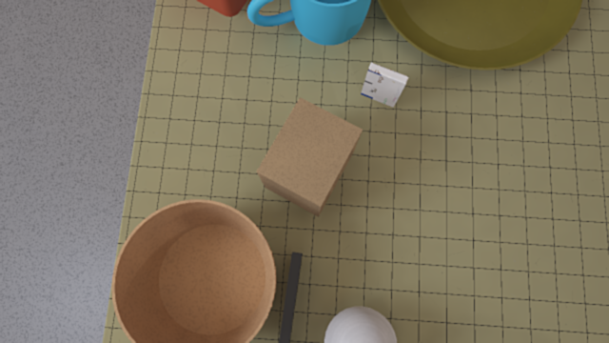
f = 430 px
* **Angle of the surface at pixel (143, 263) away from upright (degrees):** 12
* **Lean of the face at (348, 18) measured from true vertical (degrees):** 1
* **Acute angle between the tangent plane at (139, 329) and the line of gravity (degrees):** 5
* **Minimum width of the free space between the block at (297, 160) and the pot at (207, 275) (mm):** 32
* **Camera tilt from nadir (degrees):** 12
